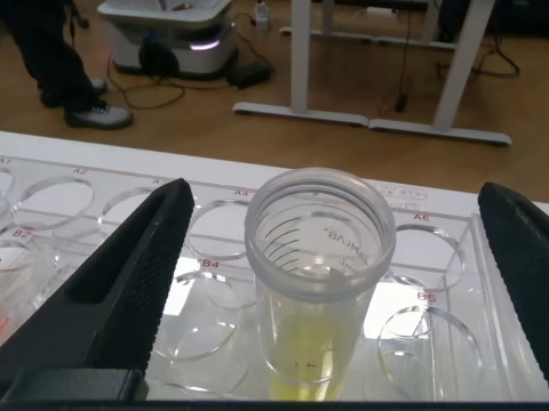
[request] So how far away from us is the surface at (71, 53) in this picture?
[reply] Approximately 140.0 centimetres.
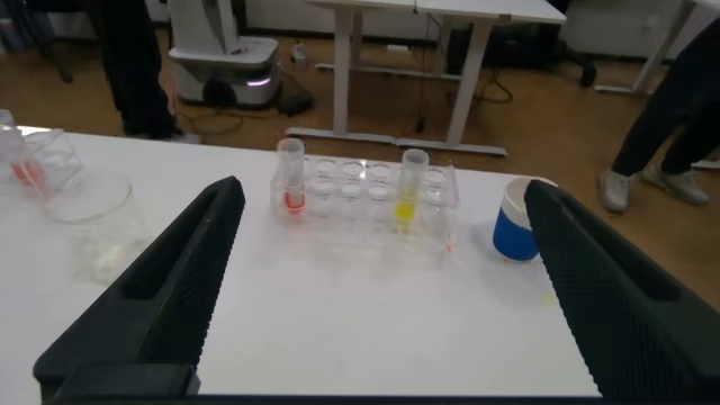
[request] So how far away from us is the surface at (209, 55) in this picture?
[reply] Approximately 202.8 centimetres.
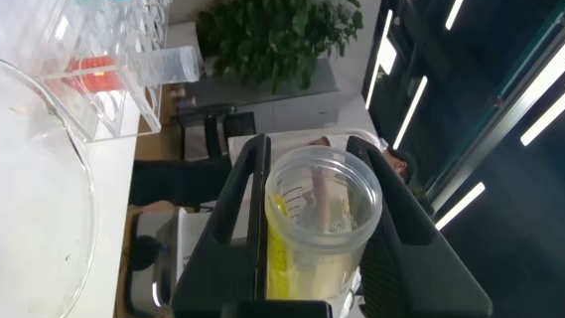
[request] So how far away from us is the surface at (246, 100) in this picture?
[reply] Approximately 333.5 centimetres.
